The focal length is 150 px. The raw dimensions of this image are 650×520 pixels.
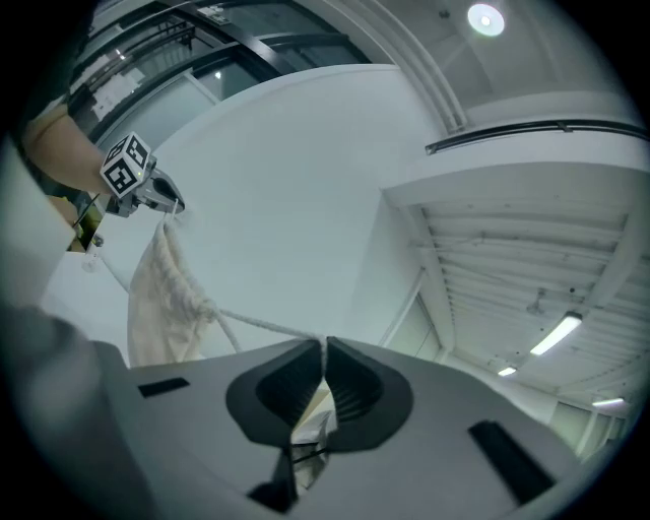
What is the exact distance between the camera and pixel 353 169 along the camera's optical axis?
102.4 cm

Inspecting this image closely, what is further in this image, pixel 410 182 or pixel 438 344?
pixel 438 344

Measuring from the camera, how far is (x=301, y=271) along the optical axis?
918 mm

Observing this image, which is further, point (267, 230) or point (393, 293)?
point (393, 293)

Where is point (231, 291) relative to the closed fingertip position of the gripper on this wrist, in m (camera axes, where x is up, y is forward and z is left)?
(-0.121, 0.614, 0.502)

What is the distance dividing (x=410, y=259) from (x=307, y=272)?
121.7 centimetres

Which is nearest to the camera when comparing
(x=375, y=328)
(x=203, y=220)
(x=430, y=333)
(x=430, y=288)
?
(x=203, y=220)

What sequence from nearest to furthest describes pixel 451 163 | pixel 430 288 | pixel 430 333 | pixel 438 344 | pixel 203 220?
pixel 203 220
pixel 451 163
pixel 430 288
pixel 430 333
pixel 438 344

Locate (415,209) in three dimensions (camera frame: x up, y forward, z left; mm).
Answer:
(469, 1296, -838)

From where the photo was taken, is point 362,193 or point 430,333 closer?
point 362,193

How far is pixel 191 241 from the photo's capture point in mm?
599

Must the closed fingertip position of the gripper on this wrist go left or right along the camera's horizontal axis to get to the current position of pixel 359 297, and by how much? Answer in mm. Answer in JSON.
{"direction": "right", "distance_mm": 263}

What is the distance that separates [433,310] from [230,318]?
9.352ft

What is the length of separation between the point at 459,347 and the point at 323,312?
5.151m

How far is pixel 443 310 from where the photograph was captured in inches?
86.50

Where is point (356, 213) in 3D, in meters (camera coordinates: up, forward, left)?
(0.333, 1.084, -0.216)

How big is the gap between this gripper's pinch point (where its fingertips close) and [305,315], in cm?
92.9

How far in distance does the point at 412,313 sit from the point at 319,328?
1.797 meters

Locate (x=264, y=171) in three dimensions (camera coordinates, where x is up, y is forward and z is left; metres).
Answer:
(0.483, 0.735, 0.345)

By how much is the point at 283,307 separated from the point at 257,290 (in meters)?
0.191

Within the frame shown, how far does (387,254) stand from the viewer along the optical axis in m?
1.322

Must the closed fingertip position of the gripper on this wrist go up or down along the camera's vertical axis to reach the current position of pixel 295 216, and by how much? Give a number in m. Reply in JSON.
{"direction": "up", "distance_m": 0.299}

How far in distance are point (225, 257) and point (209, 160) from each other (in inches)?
20.18

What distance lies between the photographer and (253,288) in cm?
78.1

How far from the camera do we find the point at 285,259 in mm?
861

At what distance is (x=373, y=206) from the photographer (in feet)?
3.814

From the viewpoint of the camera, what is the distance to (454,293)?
1.945m
